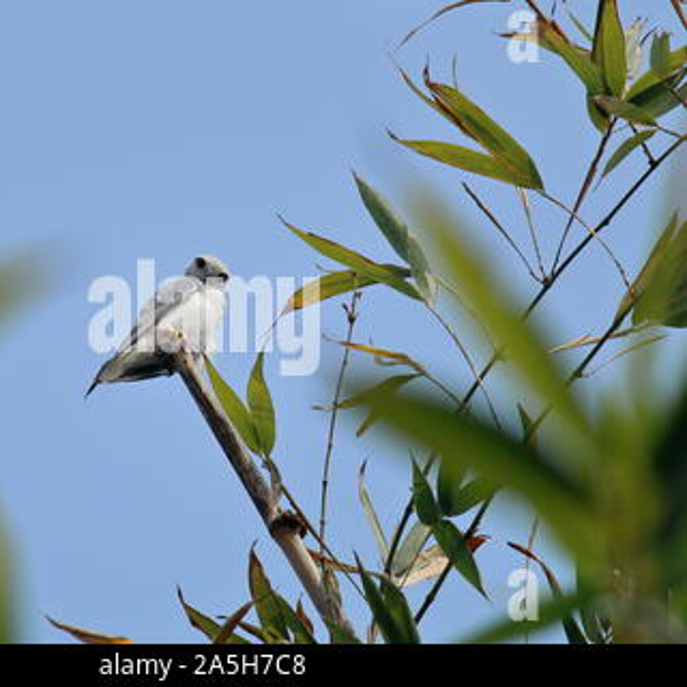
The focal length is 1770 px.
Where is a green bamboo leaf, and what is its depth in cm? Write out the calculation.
Location: (505, 323)
Endpoints: (426, 202), (589, 441)
Size in the image = √((589 - 426)² + (441 - 202)²) = 289 px
Physical size ≈ 19.7 cm
Depth = focal length · physical size / size in the image = 1770 · 19.7 / 289 = 120.7 cm
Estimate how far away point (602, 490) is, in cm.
123.6
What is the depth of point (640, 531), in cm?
123.4
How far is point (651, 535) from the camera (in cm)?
123.4
